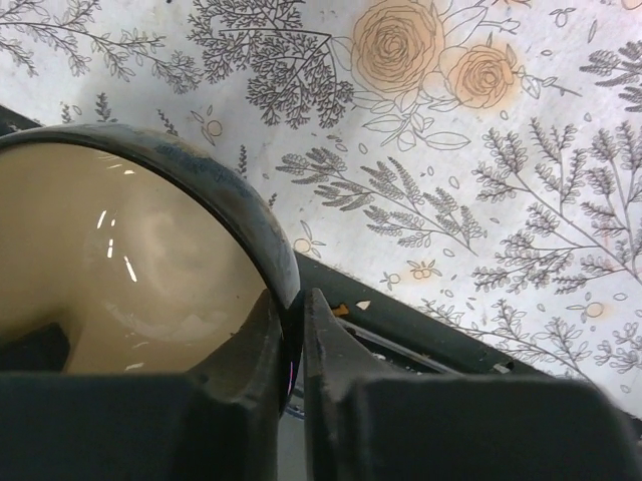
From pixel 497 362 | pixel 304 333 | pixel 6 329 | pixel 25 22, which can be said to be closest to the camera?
pixel 304 333

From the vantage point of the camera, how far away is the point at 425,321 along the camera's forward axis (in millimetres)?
245

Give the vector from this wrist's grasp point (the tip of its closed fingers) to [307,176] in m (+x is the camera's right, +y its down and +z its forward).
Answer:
(0.003, -0.051, 0.066)

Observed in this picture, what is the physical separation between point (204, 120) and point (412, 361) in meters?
0.174

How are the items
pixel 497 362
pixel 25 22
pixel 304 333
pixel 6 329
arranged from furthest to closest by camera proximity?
1. pixel 497 362
2. pixel 25 22
3. pixel 6 329
4. pixel 304 333

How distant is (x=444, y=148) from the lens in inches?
8.24

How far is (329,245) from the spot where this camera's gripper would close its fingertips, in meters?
0.081

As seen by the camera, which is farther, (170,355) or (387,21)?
(387,21)

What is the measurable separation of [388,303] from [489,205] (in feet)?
0.238

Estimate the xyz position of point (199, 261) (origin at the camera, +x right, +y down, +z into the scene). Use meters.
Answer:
(-0.047, 0.008, 0.163)

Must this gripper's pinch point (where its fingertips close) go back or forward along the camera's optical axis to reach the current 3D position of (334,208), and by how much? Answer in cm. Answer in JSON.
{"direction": "forward", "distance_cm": 7.1}

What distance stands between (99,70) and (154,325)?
4.84 inches

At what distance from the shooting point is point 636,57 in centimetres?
19.5

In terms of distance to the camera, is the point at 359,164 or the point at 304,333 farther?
the point at 359,164

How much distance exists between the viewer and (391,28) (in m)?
0.191

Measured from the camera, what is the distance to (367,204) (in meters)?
0.219

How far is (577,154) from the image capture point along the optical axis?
21.0 cm

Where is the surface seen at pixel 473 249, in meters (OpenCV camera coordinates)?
(0.078, 0.004, 0.227)

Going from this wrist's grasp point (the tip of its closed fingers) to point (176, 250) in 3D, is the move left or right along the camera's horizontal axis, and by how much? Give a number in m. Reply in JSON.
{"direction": "left", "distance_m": 0.046}

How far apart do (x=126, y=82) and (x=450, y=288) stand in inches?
7.57

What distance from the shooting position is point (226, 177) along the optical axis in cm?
12.2

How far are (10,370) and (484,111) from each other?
0.725 ft

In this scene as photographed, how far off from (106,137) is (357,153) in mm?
125

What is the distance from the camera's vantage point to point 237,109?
0.667 feet

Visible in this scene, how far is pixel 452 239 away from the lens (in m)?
0.225

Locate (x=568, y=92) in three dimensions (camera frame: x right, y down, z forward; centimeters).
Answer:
(11.1, -6.6, 20.0)

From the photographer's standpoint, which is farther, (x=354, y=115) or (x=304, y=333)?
(x=354, y=115)
